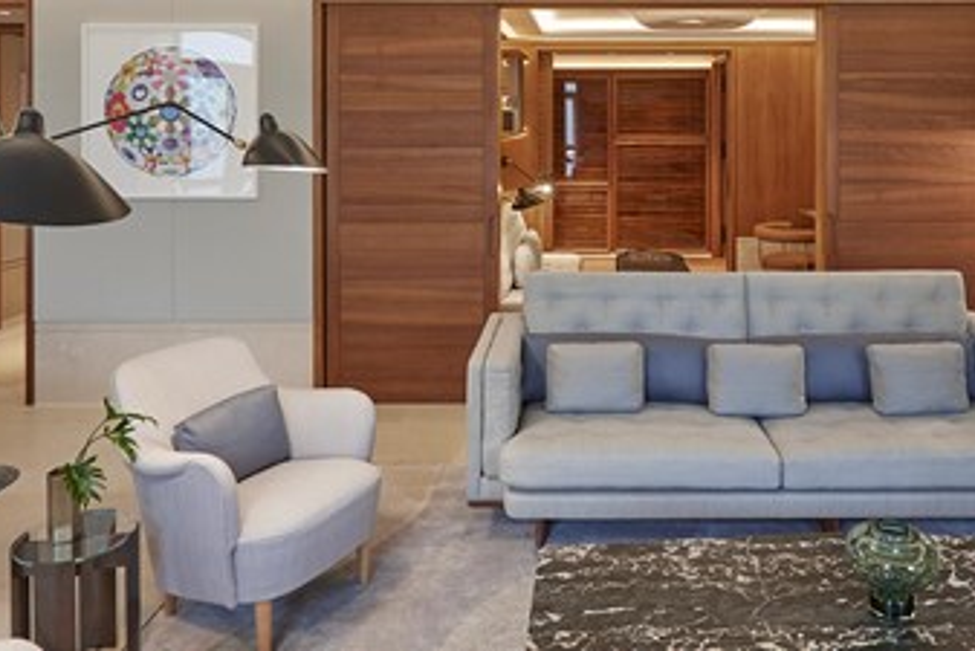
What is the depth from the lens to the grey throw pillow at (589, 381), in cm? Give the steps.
Edge pixels: (546, 376), (644, 376)
Actual size across the line of sight ~ 36.7 cm
Size in pixels = 644 - 546 = 98 px
Focal length ~ 1260 px
Depth = focal length * actual size / size in pixels = 1260 * 36.7 / 98 = 471.9 cm
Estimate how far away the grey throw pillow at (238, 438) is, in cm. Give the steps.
Edge pixels: (174, 449), (280, 401)
Actual size across the line of sight ~ 36.1 cm
Size in pixels = sqrt((280 - 174)**2 + (449 - 401)**2) = 116 px
Depth = focal length * actual size / size in pixels = 1260 * 36.1 / 116 = 392.1 cm
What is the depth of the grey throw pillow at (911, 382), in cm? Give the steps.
Edge pixels: (868, 378), (967, 378)
Actual size across the line of sight ~ 36.6 cm
Size in pixels = 967 - 868 = 99 px
Depth = focal length * actual size / size in pixels = 1260 * 36.6 / 99 = 465.8 cm
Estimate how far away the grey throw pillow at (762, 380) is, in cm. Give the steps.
Edge pixels: (706, 380), (805, 380)
Actual size across the line of sight ~ 37.0 cm
Size in pixels = 805 - 706 = 99 px
Depth = focal length * actual size / size in pixels = 1260 * 37.0 / 99 = 470.9 cm
